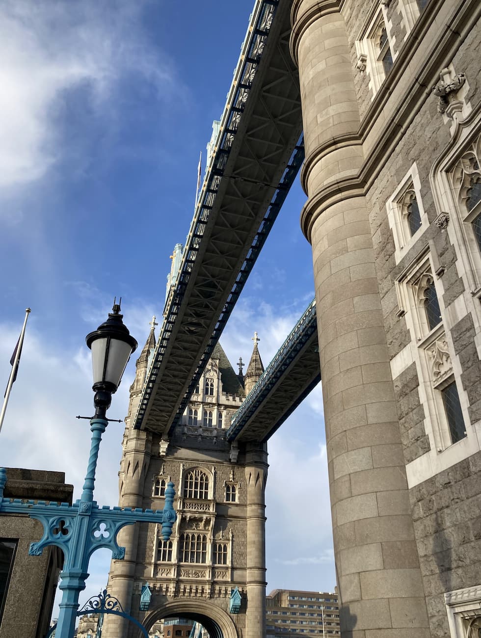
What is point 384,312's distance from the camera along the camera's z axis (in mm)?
10734

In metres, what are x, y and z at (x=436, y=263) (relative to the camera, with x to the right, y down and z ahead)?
(3.04, -0.87, 9.02)

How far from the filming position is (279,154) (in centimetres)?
2567

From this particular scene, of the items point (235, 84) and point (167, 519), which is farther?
point (235, 84)

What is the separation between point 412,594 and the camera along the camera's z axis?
8.32 metres

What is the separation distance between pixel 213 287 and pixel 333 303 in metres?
22.4

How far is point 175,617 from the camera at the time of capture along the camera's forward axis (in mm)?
43094

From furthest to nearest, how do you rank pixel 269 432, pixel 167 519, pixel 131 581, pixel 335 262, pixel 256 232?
pixel 269 432, pixel 131 581, pixel 256 232, pixel 335 262, pixel 167 519

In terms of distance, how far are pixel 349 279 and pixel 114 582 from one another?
3488 cm

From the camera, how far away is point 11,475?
810 centimetres

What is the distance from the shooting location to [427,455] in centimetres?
862

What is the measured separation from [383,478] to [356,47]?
10085 millimetres

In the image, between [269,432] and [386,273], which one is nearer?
[386,273]

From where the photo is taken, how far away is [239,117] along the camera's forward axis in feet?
79.8

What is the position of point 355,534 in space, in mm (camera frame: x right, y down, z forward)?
(1847, 3469, 9359)

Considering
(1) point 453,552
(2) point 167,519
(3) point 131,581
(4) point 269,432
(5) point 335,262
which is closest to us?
(2) point 167,519

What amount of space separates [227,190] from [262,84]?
236 inches

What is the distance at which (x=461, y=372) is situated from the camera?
798 centimetres

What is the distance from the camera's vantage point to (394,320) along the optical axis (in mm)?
10336

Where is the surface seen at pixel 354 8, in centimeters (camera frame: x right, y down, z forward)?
(278, -760, 1420)

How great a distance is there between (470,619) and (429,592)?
994 mm

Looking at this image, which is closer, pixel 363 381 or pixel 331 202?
pixel 363 381

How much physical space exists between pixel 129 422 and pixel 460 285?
41886 mm
